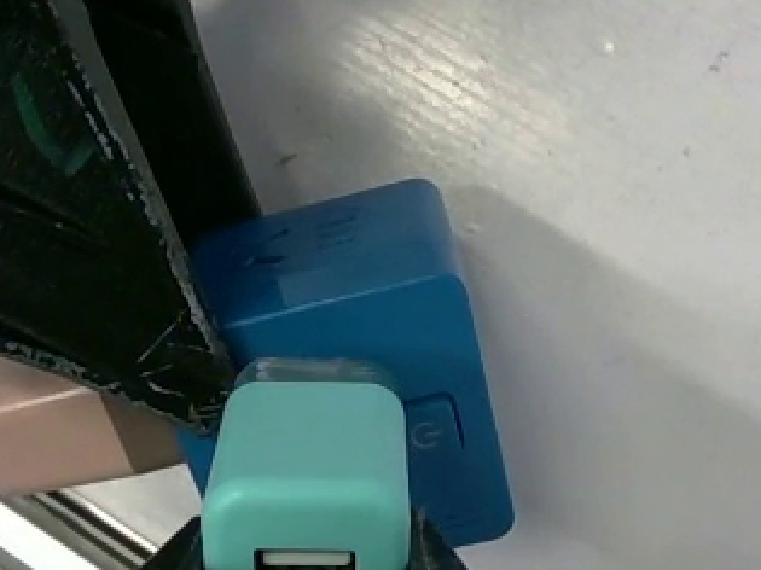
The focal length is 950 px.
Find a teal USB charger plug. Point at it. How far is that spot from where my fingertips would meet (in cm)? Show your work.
Where the fingertips would meet: pixel (311, 543), depth ≈ 14.9 cm
Teal USB charger plug: pixel (308, 508), depth ≈ 11.4 cm
Ahead = object depth − fingertip depth = 11.4 − 14.9 = -3.5 cm
Right of the fingertips ≈ 0.1 cm
Down from the fingertips ≈ -0.8 cm
Straight-line distance = √(ahead² + right² + down²) = √((-3.5)² + 0.1² + (-0.8)²) = 3.6 cm
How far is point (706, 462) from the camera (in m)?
0.231
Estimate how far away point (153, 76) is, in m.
0.207
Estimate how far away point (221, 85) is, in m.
0.252
